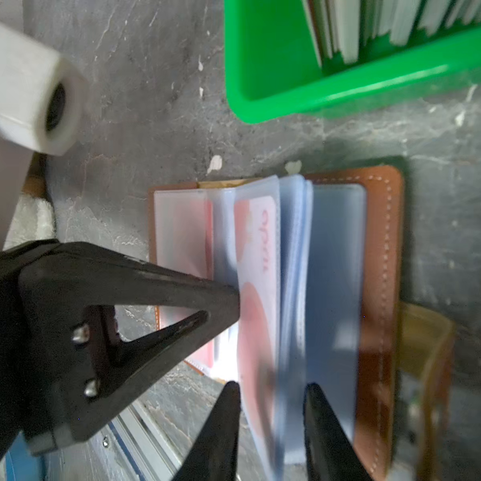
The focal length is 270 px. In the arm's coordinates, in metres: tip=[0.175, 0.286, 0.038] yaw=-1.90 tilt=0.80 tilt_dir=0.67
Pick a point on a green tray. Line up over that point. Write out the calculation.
Green tray: at (276, 82)
Where the gripper would land: (269, 395)
Error right in the picture ≈ 0.008 m
Error up in the picture ≈ 0.096 m
Picture right, in the arm's axes = (cos(yaw), sin(yaw)) = (cos(-1.90), sin(-1.90)) = (-0.323, -0.946)
Picture up, in the arm's axes = (-sin(yaw), cos(yaw)) = (0.946, -0.323)
Move = error right × picture right + error up × picture up = 0.008 × (-0.323, -0.946) + 0.096 × (0.946, -0.323) = (0.088, -0.039) m
Target = tip + move = (0.175, 0.286) + (0.088, -0.039) = (0.263, 0.247) m
Distance to move = √(0.088² + (-0.039)²) = 0.096 m
Lined up before moving (within 0.02 m)? 0.096 ≥ 0.02, so no
